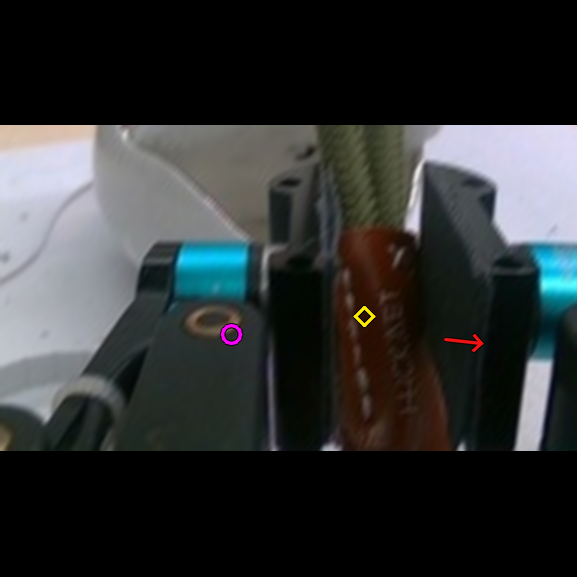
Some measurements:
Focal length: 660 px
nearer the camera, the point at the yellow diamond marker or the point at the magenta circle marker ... the point at the magenta circle marker
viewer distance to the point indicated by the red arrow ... 8.1 centimetres
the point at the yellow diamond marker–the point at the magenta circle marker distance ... 3.0 centimetres
